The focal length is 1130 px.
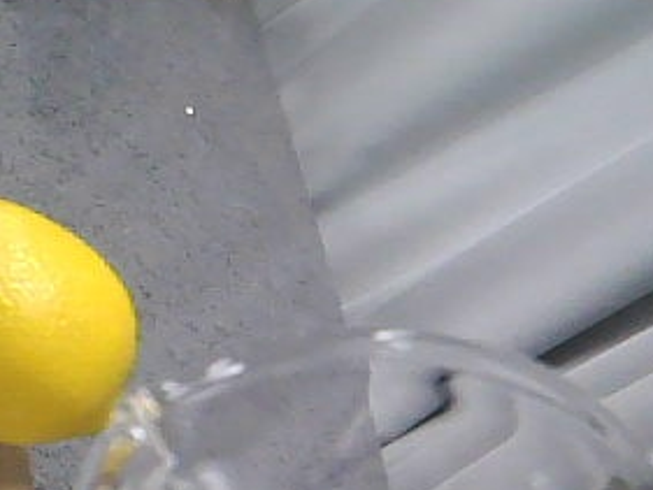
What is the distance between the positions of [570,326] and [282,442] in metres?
0.575

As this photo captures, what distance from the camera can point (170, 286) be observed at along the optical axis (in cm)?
56.3

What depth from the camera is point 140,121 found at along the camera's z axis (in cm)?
63.0

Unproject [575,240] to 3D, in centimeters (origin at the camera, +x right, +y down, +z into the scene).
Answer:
(14.8, -0.3, 67.1)

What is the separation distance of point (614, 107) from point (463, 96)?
104mm

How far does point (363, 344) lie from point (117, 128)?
0.511 meters

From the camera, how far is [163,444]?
0.347 feet

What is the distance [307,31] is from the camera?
0.867 m

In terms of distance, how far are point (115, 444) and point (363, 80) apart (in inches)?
28.74

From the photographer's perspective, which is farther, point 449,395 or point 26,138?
point 26,138

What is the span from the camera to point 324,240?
0.785 metres

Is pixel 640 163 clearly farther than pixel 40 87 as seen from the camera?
Yes

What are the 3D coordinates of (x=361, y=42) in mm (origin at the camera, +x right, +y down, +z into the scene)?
(26, -147, 829)

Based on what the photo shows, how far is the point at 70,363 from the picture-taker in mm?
323

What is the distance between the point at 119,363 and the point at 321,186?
48.3 centimetres

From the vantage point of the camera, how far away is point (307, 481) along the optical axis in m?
0.114

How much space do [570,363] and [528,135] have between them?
0.567 feet

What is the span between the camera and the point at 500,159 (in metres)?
0.762

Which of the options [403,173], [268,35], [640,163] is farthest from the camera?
[268,35]

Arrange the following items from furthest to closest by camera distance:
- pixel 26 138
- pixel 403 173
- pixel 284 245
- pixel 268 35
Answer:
pixel 268 35, pixel 403 173, pixel 284 245, pixel 26 138

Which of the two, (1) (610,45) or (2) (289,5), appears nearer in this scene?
(1) (610,45)

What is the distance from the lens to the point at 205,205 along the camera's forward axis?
64.7cm

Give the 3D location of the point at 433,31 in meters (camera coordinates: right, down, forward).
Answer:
(0.075, -0.149, 0.795)
